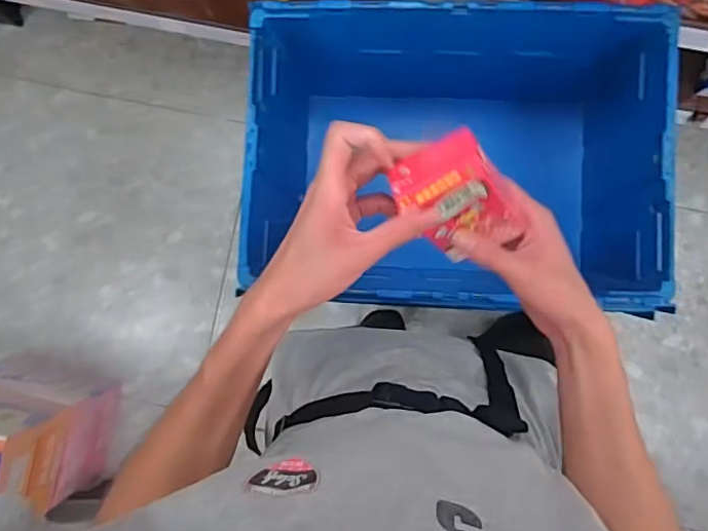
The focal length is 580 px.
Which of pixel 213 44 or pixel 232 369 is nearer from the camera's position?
pixel 232 369

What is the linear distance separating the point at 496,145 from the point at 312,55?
370 mm

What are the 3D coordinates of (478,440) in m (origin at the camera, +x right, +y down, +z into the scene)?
(0.095, 0.131, 0.442)

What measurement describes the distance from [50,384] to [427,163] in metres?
1.22

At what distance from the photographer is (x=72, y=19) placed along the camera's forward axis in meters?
1.45

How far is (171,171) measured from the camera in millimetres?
1495

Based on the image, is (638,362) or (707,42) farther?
(638,362)

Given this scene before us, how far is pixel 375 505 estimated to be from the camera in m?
0.32

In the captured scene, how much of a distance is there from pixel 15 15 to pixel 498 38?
1.28m

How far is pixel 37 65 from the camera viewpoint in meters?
1.50

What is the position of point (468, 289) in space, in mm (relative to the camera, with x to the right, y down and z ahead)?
(152, 30, 764)

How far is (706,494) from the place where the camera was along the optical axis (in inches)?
53.95

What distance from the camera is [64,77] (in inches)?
59.14

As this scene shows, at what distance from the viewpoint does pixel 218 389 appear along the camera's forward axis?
426 millimetres

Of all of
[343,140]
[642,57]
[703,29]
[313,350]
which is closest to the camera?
[343,140]

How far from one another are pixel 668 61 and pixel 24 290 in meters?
1.51

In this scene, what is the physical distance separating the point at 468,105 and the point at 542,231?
0.59 meters

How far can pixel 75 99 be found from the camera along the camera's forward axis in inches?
59.58

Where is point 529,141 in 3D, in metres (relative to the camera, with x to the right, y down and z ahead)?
(0.314, -0.224, 1.017)

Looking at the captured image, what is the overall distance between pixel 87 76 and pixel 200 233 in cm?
51.5

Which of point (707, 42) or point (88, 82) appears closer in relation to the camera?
point (707, 42)

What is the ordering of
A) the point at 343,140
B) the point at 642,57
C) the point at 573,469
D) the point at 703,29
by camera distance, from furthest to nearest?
the point at 703,29, the point at 642,57, the point at 573,469, the point at 343,140

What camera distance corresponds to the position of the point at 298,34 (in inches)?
33.96
